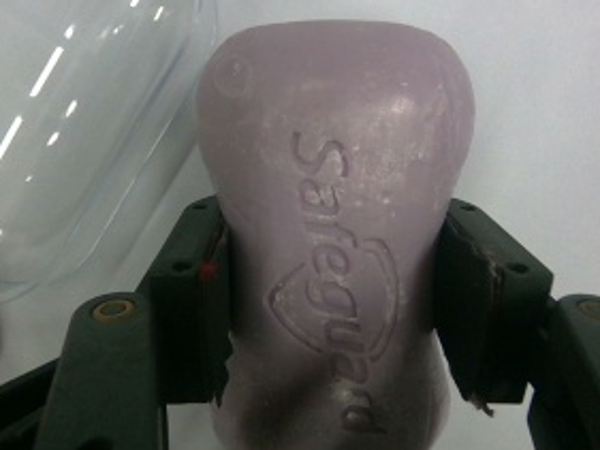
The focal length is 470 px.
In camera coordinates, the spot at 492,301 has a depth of 7.3 centimeters.
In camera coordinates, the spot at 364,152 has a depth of 7.5 centimeters.
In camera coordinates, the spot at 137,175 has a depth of 11.3 centimeters.
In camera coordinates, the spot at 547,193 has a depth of 11.9 centimeters.
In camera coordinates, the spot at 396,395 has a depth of 8.9 centimeters.
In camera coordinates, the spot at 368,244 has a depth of 7.9 centimeters.
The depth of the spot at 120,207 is 11.3 centimeters.
